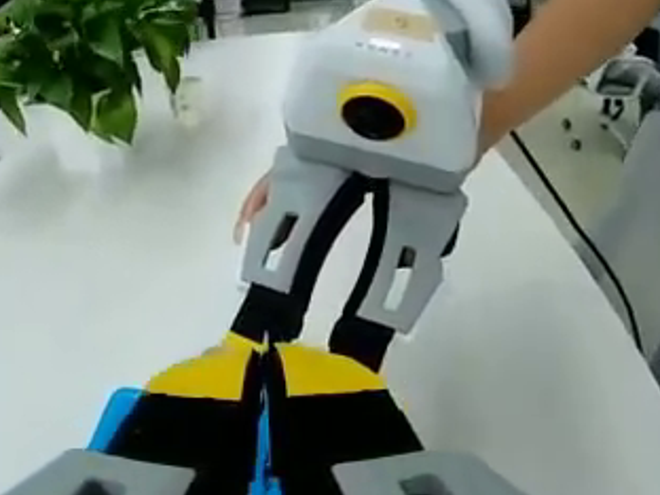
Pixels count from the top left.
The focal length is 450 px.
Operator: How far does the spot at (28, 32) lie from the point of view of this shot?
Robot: about 16.8 in
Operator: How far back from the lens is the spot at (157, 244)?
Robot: about 18.1 in
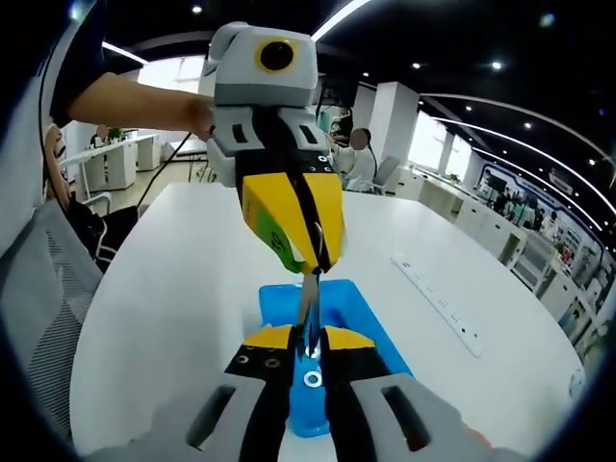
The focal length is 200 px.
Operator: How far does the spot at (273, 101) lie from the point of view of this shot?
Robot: about 5.0 in
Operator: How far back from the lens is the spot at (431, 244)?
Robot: about 21.5 in
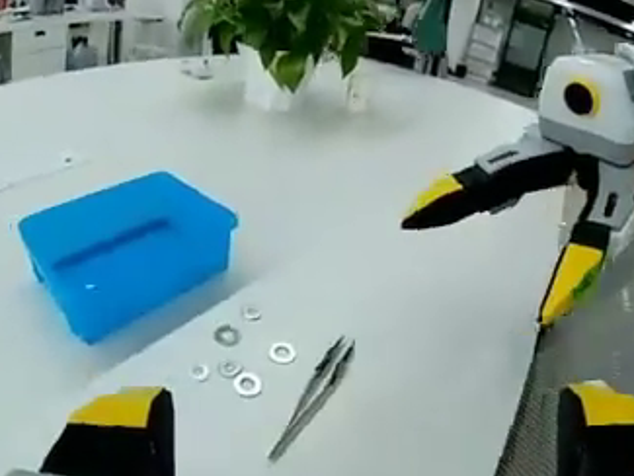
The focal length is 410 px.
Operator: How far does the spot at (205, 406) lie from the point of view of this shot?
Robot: about 9.5 in
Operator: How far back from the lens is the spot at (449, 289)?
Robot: about 15.1 in
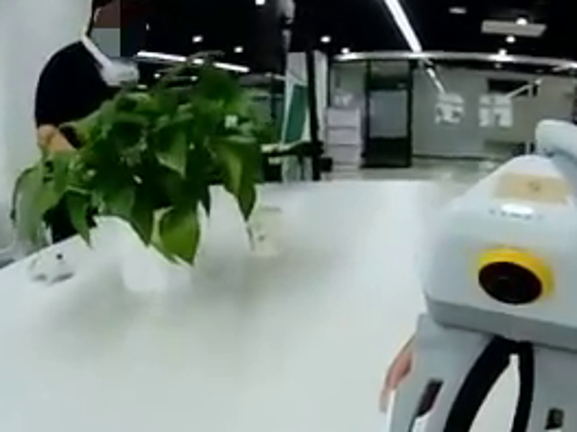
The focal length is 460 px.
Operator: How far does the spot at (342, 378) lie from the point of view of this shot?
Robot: about 15.7 in
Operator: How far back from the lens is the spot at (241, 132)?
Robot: about 25.0 in
